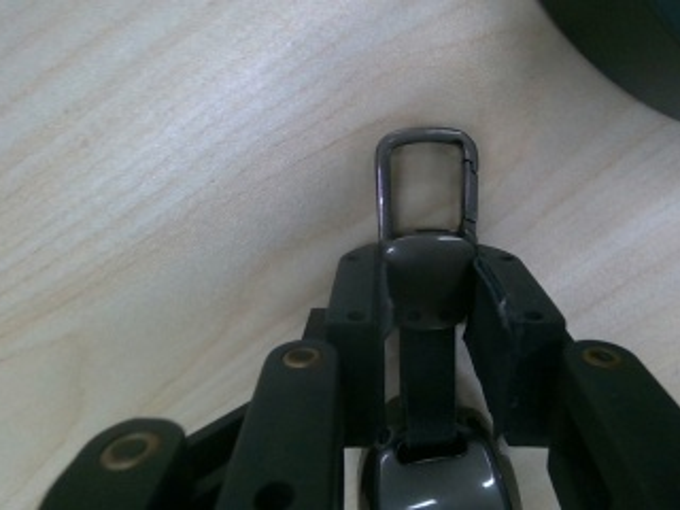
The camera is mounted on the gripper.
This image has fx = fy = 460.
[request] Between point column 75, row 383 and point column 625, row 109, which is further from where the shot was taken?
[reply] point column 75, row 383
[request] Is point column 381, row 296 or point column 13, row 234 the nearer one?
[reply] point column 381, row 296
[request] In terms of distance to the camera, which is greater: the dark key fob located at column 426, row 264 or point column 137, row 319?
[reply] point column 137, row 319
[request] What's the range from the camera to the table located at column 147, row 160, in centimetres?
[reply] 10.1
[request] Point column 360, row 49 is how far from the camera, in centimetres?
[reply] 9.2
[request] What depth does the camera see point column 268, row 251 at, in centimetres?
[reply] 10.7
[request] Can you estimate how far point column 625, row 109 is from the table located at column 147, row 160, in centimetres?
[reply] 10.3
